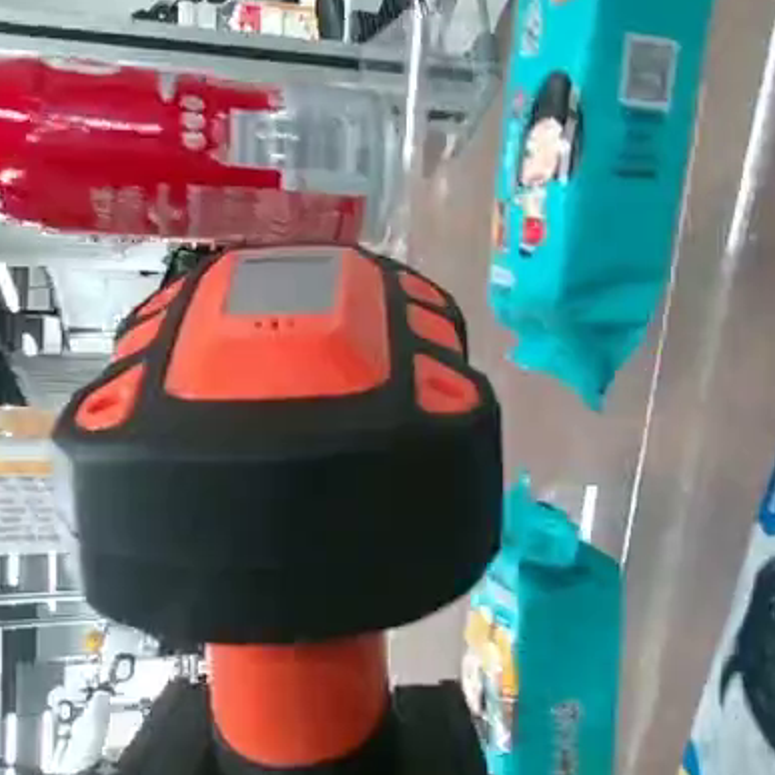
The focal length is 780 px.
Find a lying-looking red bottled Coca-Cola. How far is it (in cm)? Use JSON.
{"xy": [17, 141], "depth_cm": 22.7}
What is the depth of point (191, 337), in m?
0.103
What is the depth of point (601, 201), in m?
0.188
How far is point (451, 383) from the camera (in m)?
0.096
